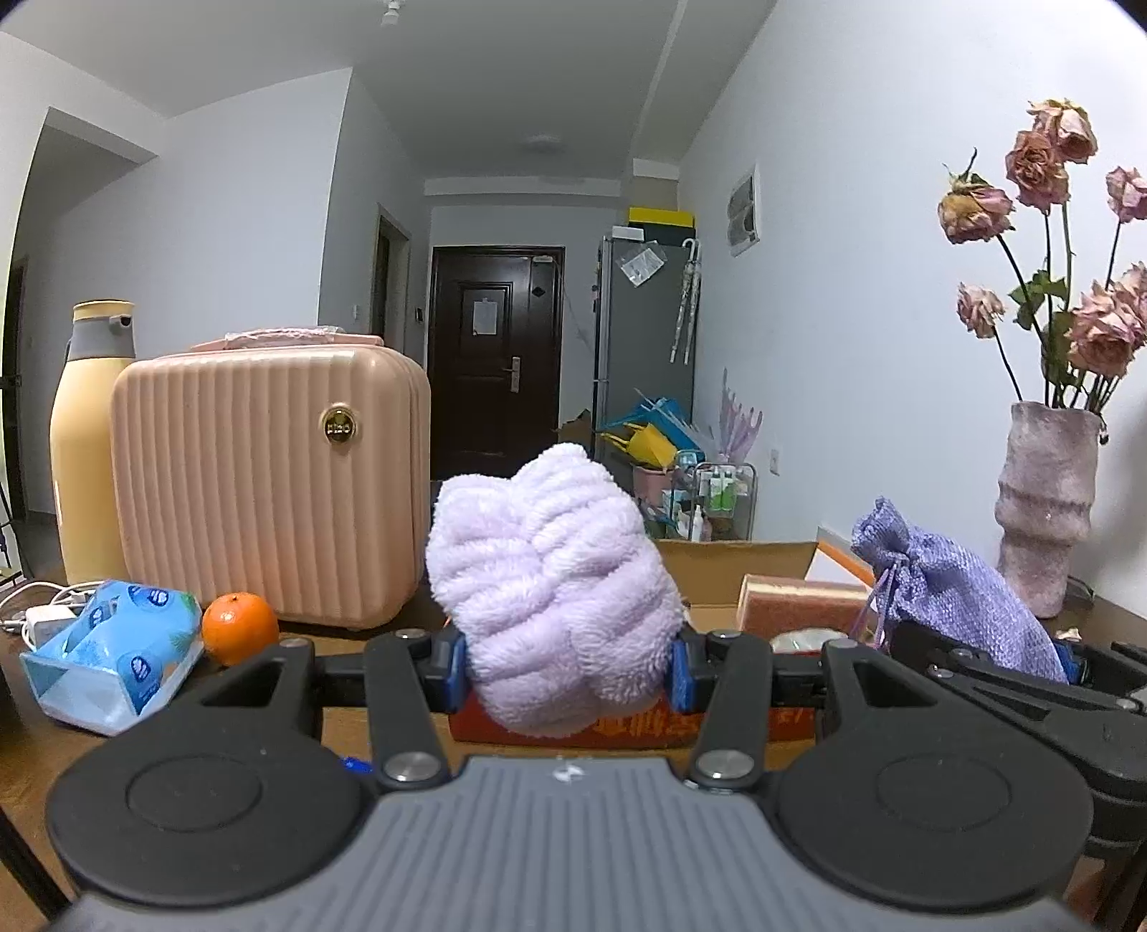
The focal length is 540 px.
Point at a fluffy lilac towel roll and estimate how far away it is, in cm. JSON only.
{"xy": [543, 564], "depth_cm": 12.3}
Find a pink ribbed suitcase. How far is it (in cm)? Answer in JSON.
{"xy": [272, 457], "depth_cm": 37.1}
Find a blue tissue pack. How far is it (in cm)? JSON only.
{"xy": [157, 645], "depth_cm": 26.1}
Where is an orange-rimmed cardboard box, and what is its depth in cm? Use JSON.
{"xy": [710, 574], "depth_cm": 50.2}
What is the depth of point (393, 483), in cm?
39.3
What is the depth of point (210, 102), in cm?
204.6
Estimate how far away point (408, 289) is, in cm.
389.8
